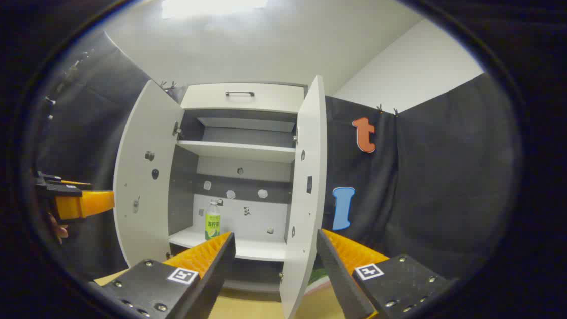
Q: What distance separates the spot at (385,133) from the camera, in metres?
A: It's roughly 1.039 metres from the lens.
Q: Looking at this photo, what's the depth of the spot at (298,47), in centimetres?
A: It's 156.7 centimetres away.
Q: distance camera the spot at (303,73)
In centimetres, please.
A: The camera is 207.8 centimetres from the spot at (303,73).
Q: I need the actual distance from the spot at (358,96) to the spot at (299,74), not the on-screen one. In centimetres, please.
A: Around 93.0 centimetres.
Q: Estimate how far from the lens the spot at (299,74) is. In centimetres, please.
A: I'd estimate 209.3 centimetres.
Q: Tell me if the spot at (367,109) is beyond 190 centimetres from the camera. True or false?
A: false
